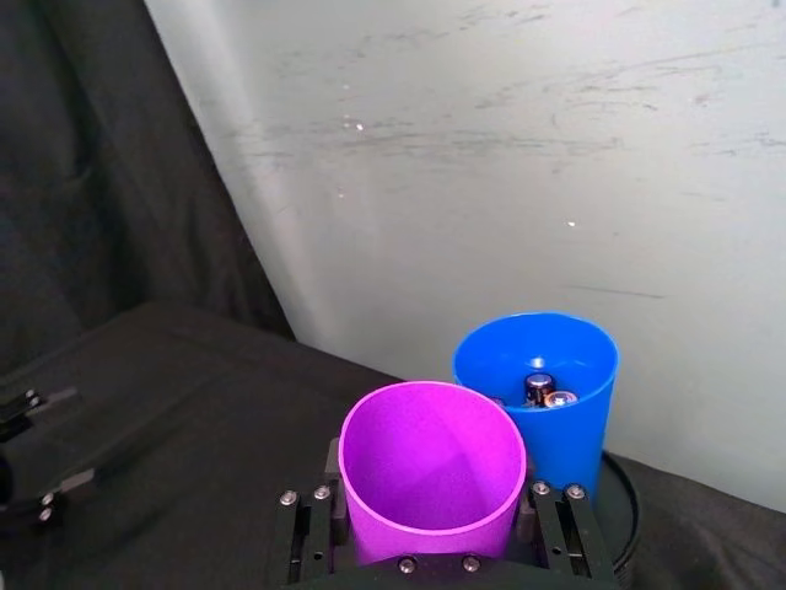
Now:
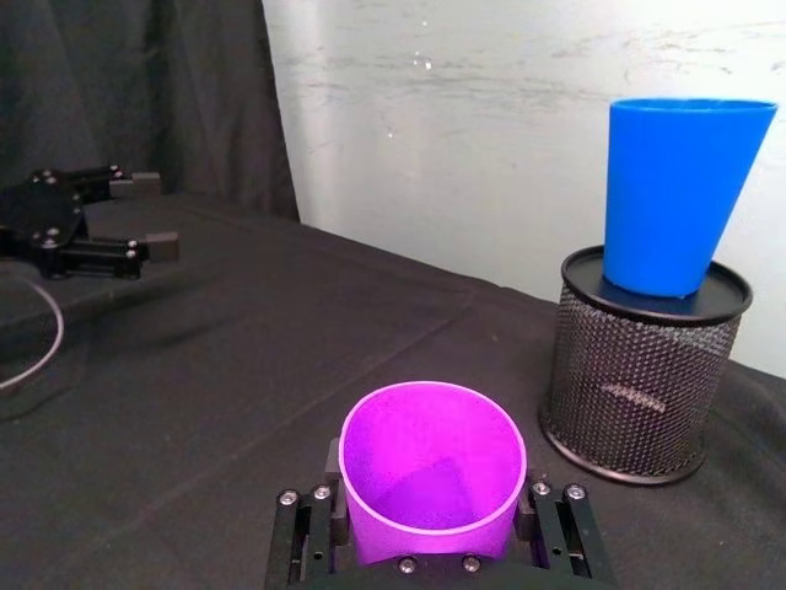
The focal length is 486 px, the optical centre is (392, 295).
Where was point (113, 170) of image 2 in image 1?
[29, 397]
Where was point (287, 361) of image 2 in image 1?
[237, 552]
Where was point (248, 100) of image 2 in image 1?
[196, 188]
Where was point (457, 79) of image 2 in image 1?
[391, 137]
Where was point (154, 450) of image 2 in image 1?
out of view
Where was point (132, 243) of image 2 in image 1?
[46, 499]
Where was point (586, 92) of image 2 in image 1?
[518, 140]
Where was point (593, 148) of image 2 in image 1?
[538, 192]
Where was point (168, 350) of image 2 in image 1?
[125, 553]
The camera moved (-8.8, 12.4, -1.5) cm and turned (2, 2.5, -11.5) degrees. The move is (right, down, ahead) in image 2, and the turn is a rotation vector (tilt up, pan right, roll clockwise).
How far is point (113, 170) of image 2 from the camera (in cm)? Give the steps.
Same point in image 1: (29, 397)
Lens distortion: small
Corrected for the turn = (29, 397) rotated by (-2, -2.5, 11.5) degrees = (-23, 339)
Disparity in y = 339 - 170 = 169 px
Pixels from centre = 339 - 295 = 44 px
Depth = (focal length · move down - pixels from centre · move ahead) / disparity = (486 · 12.4 - 44 · (-1.5)) / 169 = (6026.4 - (-66)) / 169 = 6092.4 / 169 = 36.0 cm
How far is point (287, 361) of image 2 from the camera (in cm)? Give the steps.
Same point in image 1: (237, 552)
Lens distortion: small
Corrected for the turn = (237, 552) rotated by (-2, -2.5, 11.5) degrees = (158, 539)
Disparity in y = 539 - 361 = 178 px
Pixels from centre = 539 - 295 = 244 px
Depth = (focal length · move down - pixels from centre · move ahead) / disparity = (486 · 12.4 - 244 · (-1.5)) / 178 = (6026.4 - (-366)) / 178 = 6392.4 / 178 = 35.9 cm
